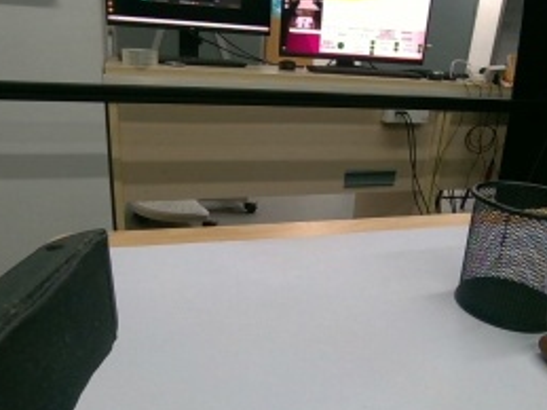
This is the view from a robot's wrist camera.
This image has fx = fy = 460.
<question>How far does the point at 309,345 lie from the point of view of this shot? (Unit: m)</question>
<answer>roughly 0.319 m</answer>
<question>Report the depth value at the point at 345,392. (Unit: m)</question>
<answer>roughly 0.275 m</answer>
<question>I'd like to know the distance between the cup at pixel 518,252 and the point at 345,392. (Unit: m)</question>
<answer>roughly 0.168 m</answer>
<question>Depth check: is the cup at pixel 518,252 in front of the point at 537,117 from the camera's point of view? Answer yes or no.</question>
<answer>yes</answer>
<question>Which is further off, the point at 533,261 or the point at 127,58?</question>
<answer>the point at 127,58</answer>
